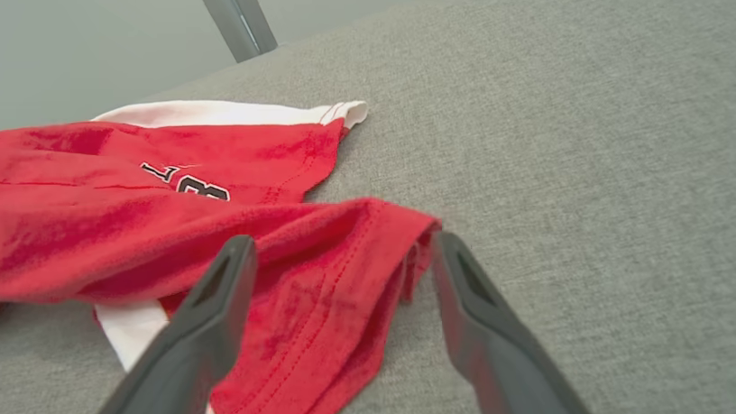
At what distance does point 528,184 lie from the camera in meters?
0.176

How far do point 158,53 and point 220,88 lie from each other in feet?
1.386

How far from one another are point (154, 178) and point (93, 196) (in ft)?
0.107

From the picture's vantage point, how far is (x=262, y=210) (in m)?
0.163

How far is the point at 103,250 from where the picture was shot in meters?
0.161

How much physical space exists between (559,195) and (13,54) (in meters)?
0.811

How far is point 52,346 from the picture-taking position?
7.31 inches

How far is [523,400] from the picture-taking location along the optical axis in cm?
6.9

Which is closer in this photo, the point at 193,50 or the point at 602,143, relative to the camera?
the point at 602,143

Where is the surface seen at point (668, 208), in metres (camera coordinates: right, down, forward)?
(0.099, 0.001, 0.155)

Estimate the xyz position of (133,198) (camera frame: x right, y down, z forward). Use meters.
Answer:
(-0.094, -0.003, 0.171)

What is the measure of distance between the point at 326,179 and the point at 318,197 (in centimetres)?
1.2

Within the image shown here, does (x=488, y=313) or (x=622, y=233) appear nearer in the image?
(x=488, y=313)

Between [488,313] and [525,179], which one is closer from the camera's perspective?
[488,313]

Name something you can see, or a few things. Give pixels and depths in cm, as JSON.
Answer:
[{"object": "garment", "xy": [66, 222], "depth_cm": 16.2}]

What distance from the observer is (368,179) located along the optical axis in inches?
7.94

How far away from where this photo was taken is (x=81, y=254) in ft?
0.527

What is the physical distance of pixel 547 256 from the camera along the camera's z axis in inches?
6.05
